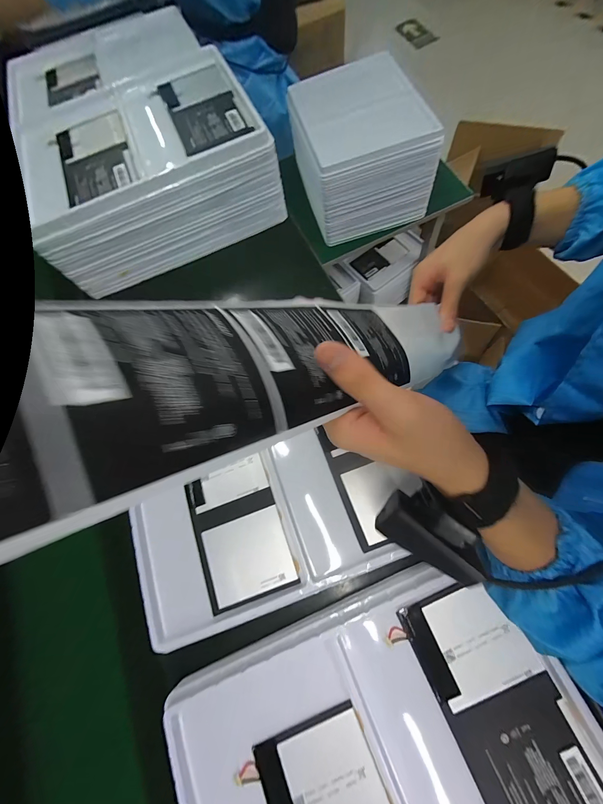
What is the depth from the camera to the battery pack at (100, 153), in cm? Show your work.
Edge pixels: (85, 121), (103, 195)
Actual size parallel to the image plane ≈ 10.0 cm
Apparent size = √((103 − 85)² + (195 − 121)²) = 76 px
Focal length ≈ 290 px
Distance = focal length × actual size ÷ apparent size = 290 × 10.0 ÷ 76 = 38.2 cm
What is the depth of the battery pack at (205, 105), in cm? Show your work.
Edge pixels: (187, 73), (222, 144)
Actual size parallel to the image plane ≈ 10.5 cm
Apparent size = √((222 − 187)² + (144 − 73)²) = 79 px
Distance = focal length × actual size ÷ apparent size = 290 × 10.5 ÷ 79 = 38.5 cm
